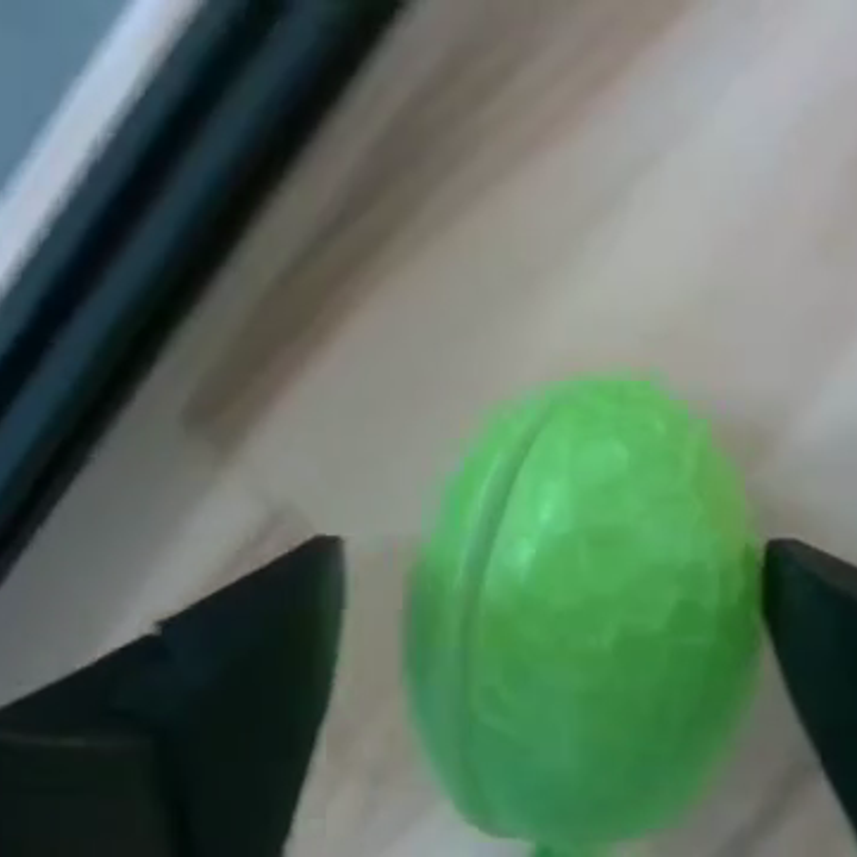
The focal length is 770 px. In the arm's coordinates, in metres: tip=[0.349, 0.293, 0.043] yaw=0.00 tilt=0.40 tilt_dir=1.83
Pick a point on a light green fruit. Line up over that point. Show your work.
Light green fruit: at (586, 608)
Where the gripper would land: (556, 570)
Offset right in the image ≈ 0.004 m
Offset up in the image ≈ -0.004 m
Image right, in the arm's axes = (cos(yaw), sin(yaw)) = (cos(0.00), sin(0.00)) = (1.000, 0.000)
Image up, in the arm's axes = (-sin(yaw), cos(yaw)) = (0.000, 1.000)
Move = offset right × image right + offset up × image up = 0.004 × (1.000, 0.000) + (-0.004) × (0.000, 1.000) = (0.004, -0.004) m
Goal = tip + move = (0.349, 0.293) + (0.004, -0.004) = (0.353, 0.289) m
Distance to move = √(0.004² + (-0.004)²) = 0.006 m
Lined up before the move (within 0.02 m)? 0.006 < 0.02, so yes
